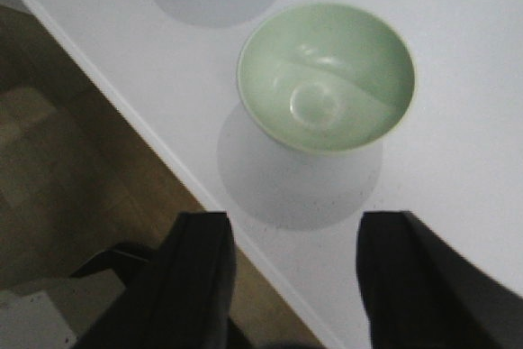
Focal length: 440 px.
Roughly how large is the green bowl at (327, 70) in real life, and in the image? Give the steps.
True span ≈ 12.8 cm
Edges: (238, 78), (413, 78)
Span in pixels = 413 - 238 = 175 px
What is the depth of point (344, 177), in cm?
35.9
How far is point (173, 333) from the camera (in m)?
0.07
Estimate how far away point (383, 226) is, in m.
0.10
